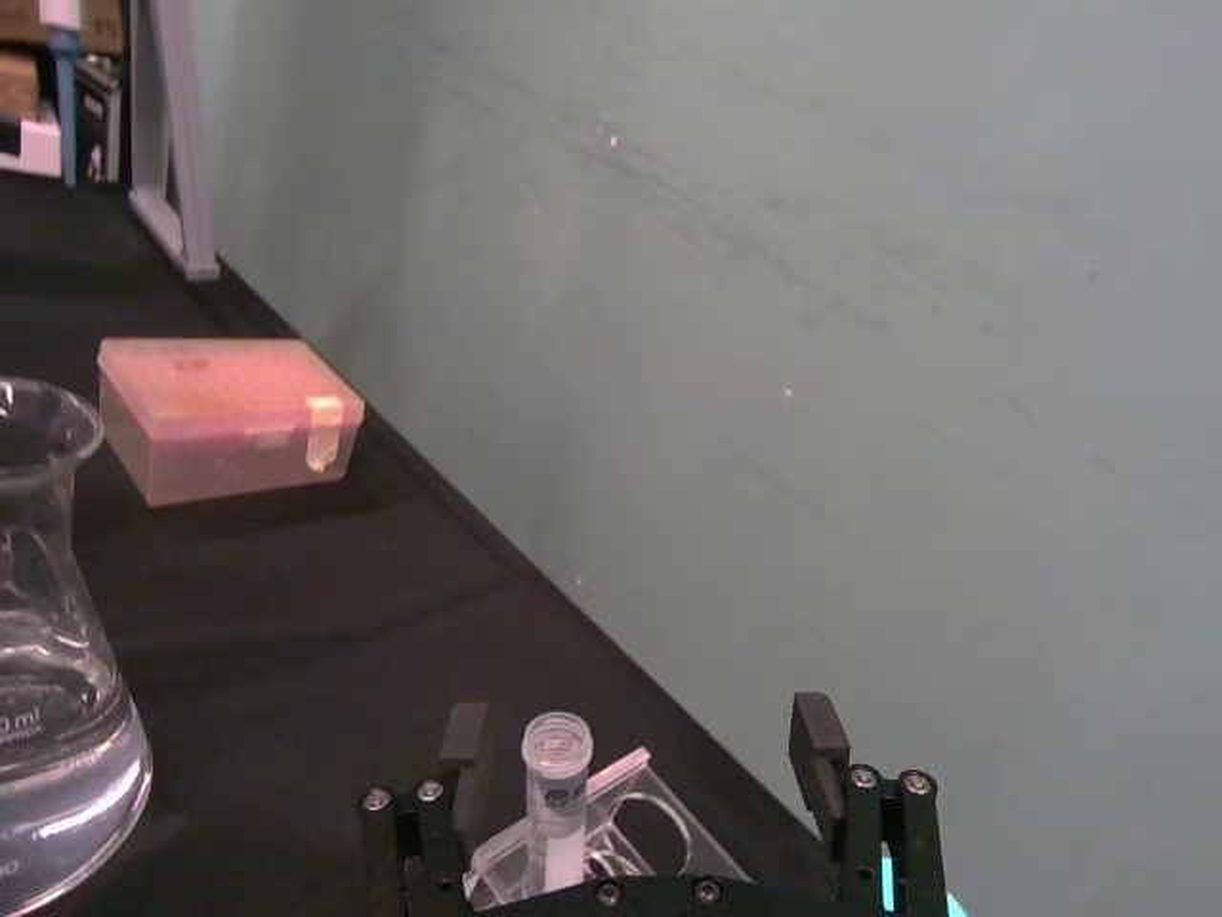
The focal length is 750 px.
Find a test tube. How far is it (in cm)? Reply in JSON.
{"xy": [558, 746], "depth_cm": 19.7}
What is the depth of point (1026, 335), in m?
0.581
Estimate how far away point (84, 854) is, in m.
0.234
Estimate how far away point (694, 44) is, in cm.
74.1
